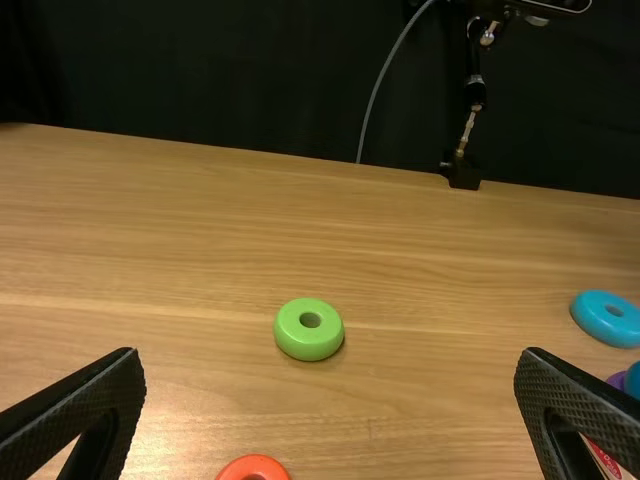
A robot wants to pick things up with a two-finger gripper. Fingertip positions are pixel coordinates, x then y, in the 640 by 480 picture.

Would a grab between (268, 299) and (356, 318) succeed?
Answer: No

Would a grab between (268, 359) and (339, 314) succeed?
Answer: Yes

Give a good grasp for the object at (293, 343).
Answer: [[259, 327], [355, 344]]

